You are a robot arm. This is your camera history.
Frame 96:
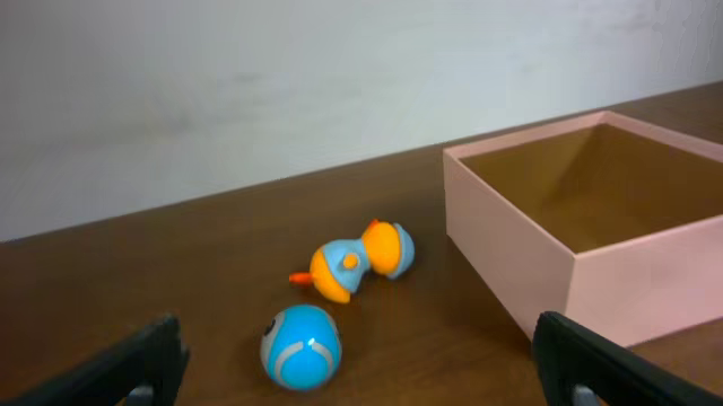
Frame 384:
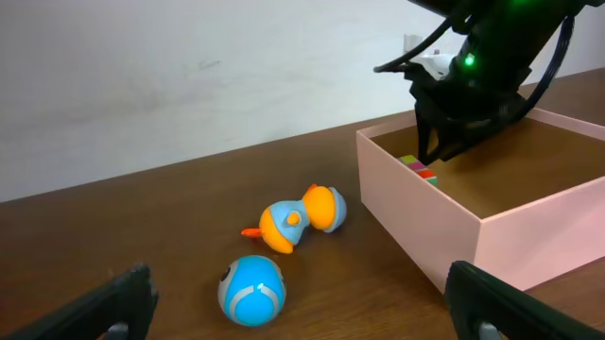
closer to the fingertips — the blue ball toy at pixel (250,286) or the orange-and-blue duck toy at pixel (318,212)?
The blue ball toy.
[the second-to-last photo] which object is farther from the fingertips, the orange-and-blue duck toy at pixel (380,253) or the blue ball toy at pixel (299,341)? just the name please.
The orange-and-blue duck toy.
